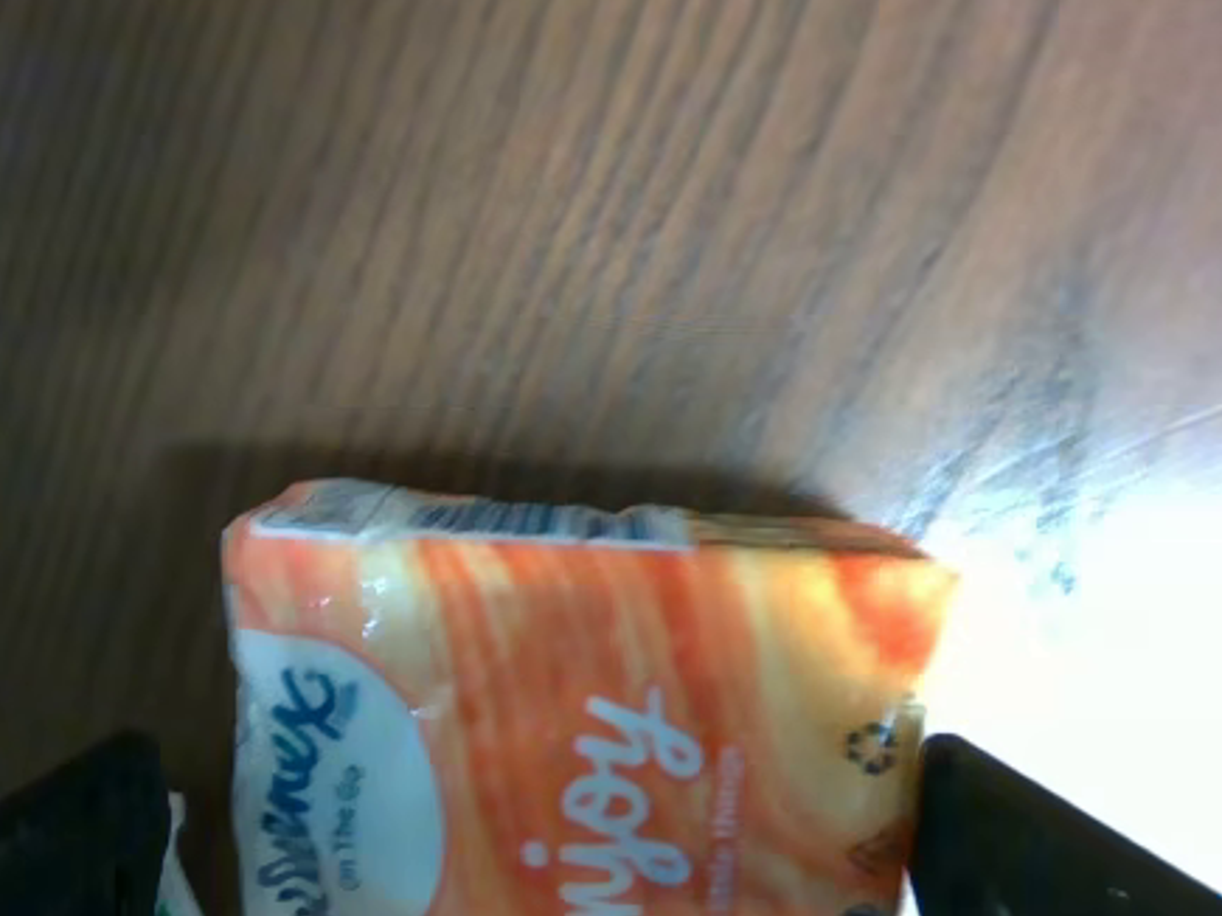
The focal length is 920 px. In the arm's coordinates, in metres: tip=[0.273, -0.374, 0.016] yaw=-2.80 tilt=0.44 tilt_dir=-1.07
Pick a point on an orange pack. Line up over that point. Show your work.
Orange pack: at (580, 712)
Where the gripper would land: (517, 784)
Error right in the picture ≈ 0.007 m
Error up in the picture ≈ 0.009 m
Picture right, in the arm's axes = (cos(yaw), sin(yaw)) = (cos(-2.80), sin(-2.80)) = (-0.942, -0.335)
Picture up, in the arm's axes = (-sin(yaw), cos(yaw)) = (0.335, -0.942)
Move = error right · picture right + error up · picture up = 0.007 · (-0.942, -0.335) + 0.009 · (0.335, -0.942) = (-0.004, -0.011) m
Target = tip + move = (0.273, -0.374) + (-0.004, -0.011) = (0.269, -0.385) m
Length of the move = √((-0.004)² + (-0.011)²) = 0.012 m
Lined up before the move (within 0.02 m)? 0.012 < 0.02, so yes
